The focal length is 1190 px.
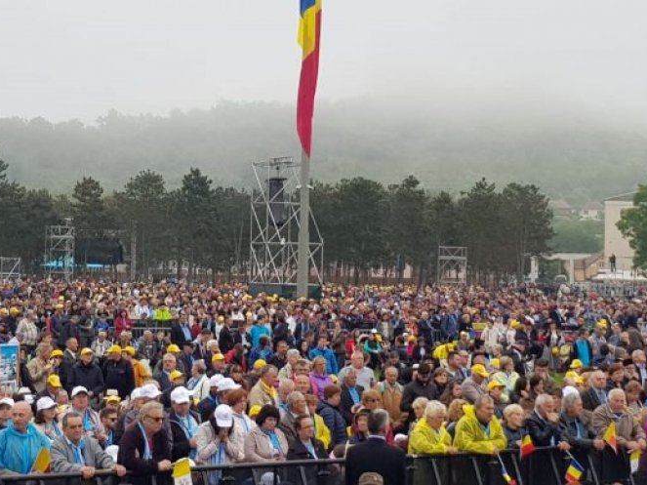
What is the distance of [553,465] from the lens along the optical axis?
38.2ft

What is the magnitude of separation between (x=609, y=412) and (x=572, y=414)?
1.57ft

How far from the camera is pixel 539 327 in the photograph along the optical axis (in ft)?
104

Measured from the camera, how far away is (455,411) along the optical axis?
1165 centimetres

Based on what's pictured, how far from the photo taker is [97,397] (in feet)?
50.8

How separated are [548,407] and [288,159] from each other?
39.5 m

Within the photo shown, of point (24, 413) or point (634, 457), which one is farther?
point (634, 457)

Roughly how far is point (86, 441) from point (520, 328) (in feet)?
65.1

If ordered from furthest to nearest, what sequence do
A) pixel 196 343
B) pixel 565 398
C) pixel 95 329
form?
1. pixel 95 329
2. pixel 196 343
3. pixel 565 398

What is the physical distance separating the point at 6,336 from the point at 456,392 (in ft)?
34.0

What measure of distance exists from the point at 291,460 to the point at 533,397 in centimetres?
424

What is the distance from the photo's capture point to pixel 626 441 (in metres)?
12.0

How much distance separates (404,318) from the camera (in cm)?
3285

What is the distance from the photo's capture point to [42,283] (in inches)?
2208

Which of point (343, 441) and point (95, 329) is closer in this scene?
point (343, 441)

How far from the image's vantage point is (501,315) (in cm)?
3402

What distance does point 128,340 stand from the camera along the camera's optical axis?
19.4 metres

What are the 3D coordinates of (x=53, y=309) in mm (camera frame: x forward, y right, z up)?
(30259, -6884, -1715)

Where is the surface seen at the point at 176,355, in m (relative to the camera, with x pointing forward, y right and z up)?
(18.44, -2.28, -1.75)

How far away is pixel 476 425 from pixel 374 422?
2.46 metres

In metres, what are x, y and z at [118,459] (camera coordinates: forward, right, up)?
(9.11, -1.57, -1.66)

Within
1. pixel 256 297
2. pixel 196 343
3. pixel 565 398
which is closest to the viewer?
pixel 565 398

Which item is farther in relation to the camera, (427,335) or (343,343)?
(427,335)
